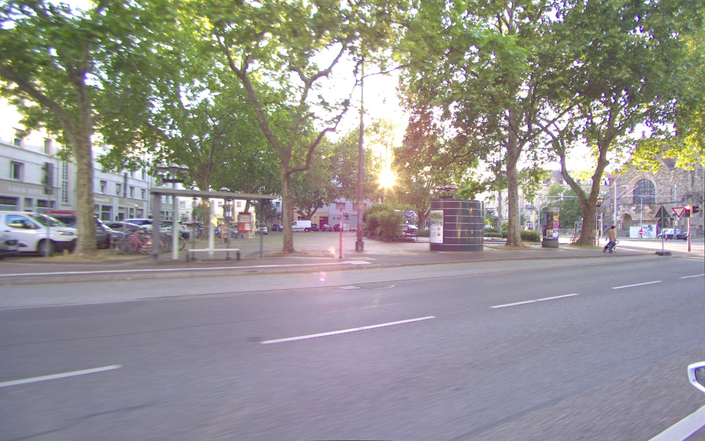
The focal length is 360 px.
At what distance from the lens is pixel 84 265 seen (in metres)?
10.9

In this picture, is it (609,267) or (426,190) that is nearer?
(609,267)

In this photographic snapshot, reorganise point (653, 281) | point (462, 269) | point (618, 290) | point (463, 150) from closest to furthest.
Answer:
point (618, 290), point (653, 281), point (462, 269), point (463, 150)

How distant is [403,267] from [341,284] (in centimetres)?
433

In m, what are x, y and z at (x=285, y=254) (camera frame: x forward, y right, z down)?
(15.76, -3.05, 1.29)

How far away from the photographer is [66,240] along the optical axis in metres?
14.7

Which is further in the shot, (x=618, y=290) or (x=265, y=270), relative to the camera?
(x=265, y=270)

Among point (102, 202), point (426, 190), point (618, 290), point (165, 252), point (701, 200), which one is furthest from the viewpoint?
point (701, 200)

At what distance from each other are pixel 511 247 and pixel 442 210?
223 inches

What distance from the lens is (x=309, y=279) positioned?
1071 centimetres

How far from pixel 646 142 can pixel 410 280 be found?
30636 millimetres

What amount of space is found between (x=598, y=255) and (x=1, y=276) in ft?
79.1

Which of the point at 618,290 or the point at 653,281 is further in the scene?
the point at 653,281

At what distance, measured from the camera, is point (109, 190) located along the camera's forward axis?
162 feet

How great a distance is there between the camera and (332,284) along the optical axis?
9.92m

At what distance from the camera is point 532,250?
20785mm

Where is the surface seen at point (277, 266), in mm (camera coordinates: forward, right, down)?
(12368, -2657, 1432)

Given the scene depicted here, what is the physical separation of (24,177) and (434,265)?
40606 millimetres

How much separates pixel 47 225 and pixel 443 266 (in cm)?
1574

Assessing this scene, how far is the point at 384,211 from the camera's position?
33889 millimetres

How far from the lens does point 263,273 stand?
37.8 feet

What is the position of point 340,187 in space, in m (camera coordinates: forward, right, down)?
(75.75, -3.05, -7.25)

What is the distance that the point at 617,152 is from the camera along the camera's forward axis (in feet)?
107
